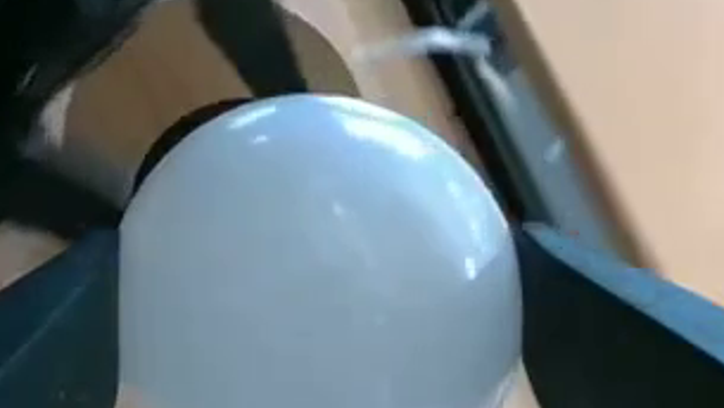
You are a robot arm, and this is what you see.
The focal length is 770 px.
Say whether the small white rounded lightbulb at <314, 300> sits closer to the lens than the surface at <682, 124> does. Yep
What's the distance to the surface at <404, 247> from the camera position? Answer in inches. The surface at <404, 247> appears at a camera distance of 3.9 inches.
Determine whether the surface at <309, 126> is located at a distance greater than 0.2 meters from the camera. Nope
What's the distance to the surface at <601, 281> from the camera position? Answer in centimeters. Measured from the camera, the surface at <601, 281> is 9.0 centimeters away.
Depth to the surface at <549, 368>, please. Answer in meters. From the lens, the surface at <549, 368> is about 0.099 meters away.
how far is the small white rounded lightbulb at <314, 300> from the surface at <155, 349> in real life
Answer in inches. The distance of the surface at <155, 349> from the small white rounded lightbulb at <314, 300> is about 0.9 inches.
